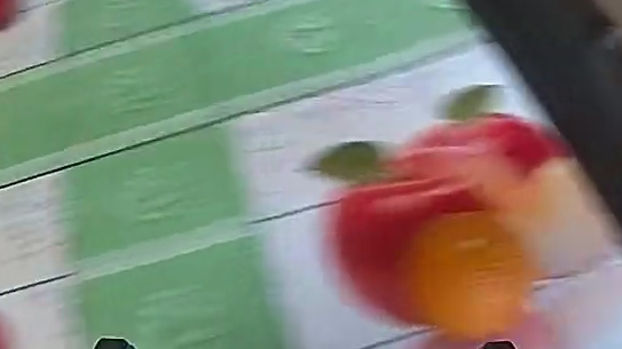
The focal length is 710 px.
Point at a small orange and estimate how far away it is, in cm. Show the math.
Location: (464, 263)
Endpoints: (409, 292), (531, 261)
Span in the image = √((531 - 409)² + (292 - 261)²) = 126 px
True span ≈ 3.5 cm
Distance from the camera = focal length × true span / span in the image = 710 × 3.5 / 126 = 19.7 cm
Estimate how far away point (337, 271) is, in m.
0.194
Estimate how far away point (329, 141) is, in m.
0.224
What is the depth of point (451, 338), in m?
0.176
